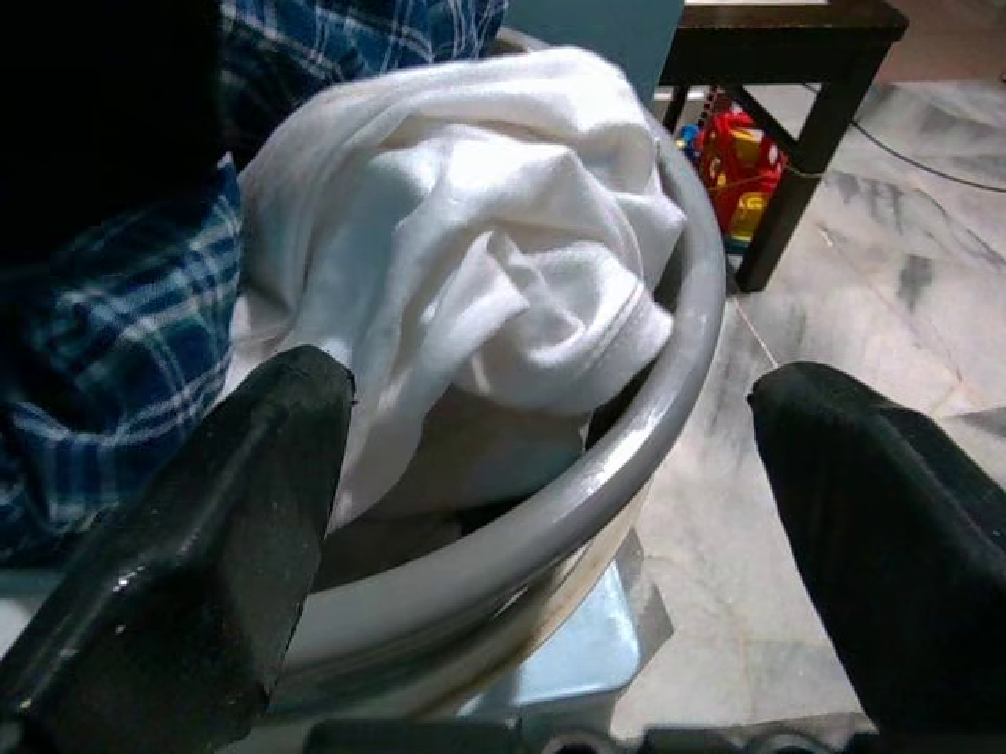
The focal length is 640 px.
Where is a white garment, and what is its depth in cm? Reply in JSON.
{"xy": [472, 220], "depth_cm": 13.4}
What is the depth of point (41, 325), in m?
0.11
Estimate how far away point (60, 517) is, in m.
0.12
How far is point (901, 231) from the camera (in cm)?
116.2
